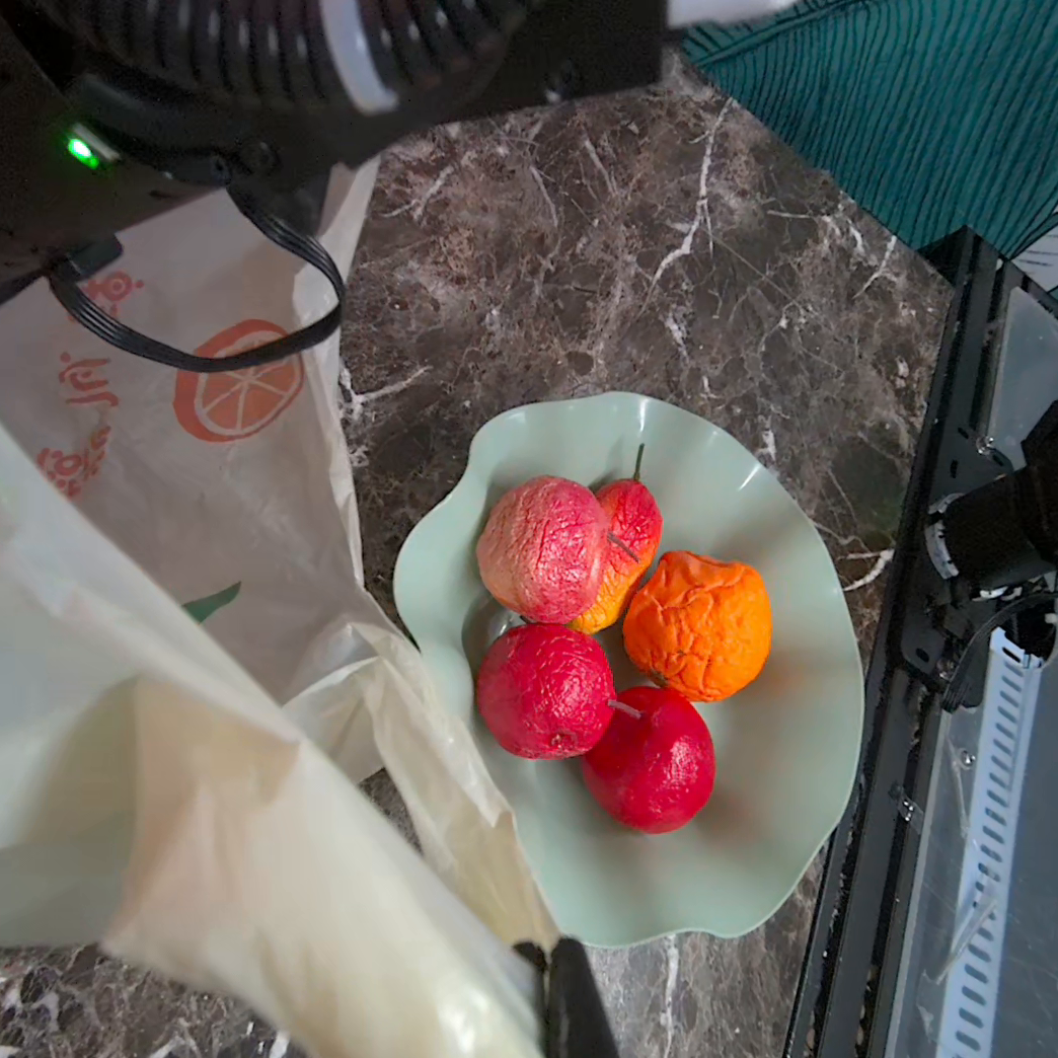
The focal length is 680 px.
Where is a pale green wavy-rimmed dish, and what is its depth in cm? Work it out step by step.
Pixel: (655, 884)
Endpoints: (523, 406), (779, 907)
Apparent size = √((779 - 523)² + (907 - 406)²) = 563 px
Actual size ≈ 22.8 cm
Depth = focal length · actual size / apparent size = 680 · 22.8 / 563 = 27.5 cm
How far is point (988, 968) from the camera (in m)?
0.387
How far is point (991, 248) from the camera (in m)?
0.602
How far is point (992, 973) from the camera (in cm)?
38.8
